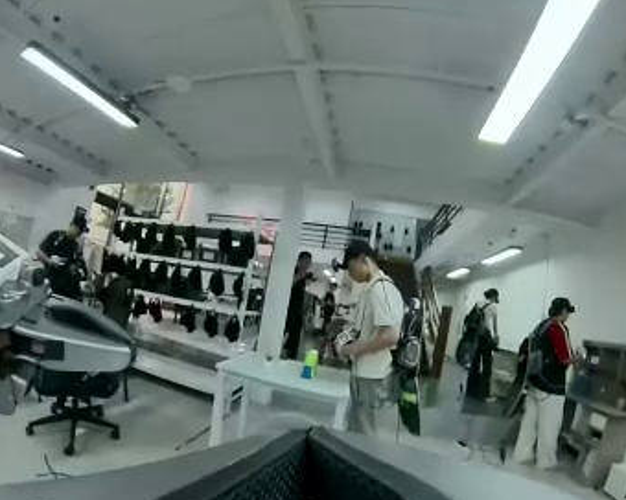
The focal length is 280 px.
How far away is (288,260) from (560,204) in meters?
3.214

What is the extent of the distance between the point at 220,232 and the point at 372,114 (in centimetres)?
179.7

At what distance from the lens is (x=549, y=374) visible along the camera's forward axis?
1.827 metres

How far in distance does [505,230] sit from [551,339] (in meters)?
2.362

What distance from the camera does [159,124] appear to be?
279.3cm

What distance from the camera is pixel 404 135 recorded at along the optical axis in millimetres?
2456

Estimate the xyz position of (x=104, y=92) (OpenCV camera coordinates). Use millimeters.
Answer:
(-1577, -1256, 1758)

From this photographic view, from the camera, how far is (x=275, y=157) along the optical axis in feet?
10.873

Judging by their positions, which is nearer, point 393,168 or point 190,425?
point 190,425

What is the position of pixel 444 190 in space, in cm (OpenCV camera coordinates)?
(144.5, -69.0, 293.6)

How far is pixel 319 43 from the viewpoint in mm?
1672

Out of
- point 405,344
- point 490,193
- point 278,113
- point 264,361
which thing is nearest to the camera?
point 405,344

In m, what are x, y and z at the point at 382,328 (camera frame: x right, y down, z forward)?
(0.377, 0.421, 1.448)

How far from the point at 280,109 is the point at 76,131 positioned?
2.841 metres

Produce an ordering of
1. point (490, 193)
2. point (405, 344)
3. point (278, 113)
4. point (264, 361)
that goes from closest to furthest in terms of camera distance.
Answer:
point (405, 344) < point (264, 361) < point (278, 113) < point (490, 193)

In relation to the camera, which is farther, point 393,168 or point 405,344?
point 393,168

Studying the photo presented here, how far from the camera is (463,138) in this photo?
2270 mm

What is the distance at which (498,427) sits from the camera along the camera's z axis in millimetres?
2233

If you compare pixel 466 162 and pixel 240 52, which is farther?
pixel 466 162

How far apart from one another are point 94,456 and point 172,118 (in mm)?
3051

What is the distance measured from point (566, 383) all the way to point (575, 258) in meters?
1.789

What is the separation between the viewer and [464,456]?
1929 millimetres

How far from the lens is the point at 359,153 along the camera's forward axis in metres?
2.935
